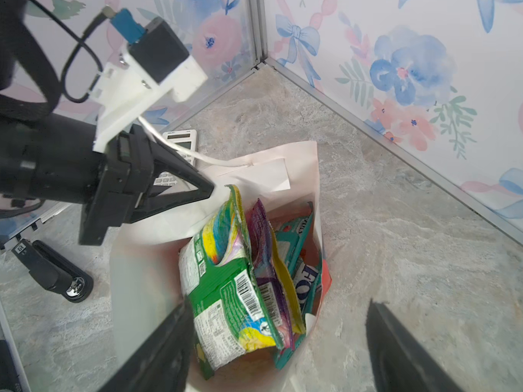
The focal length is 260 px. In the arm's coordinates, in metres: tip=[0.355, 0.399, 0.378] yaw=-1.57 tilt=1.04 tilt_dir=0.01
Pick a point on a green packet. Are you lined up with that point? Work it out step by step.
Green packet: pixel (235, 327)
Going straight down, the gripper lands at: (281, 332)
Gap right in the image ≈ -0.038 m
Gap up in the image ≈ 0.004 m
Image right, in the arm's axes = (cos(yaw), sin(yaw)) = (cos(-1.57), sin(-1.57)) = (0.001, -1.000)
Image up, in the arm's axes = (-sin(yaw), cos(yaw)) = (1.000, 0.001)
Move = gap right × image right + gap up × image up = -0.038 × (0.001, -1.000) + 0.004 × (1.000, 0.001) = (0.004, 0.038) m
Target = tip + move = (0.355, 0.399) + (0.004, 0.038) = (0.359, 0.437) m
Length of the move = √(0.004² + 0.038²) = 0.038 m
Lined up (within 0.02 m)? 0.038 ≥ 0.02, so no
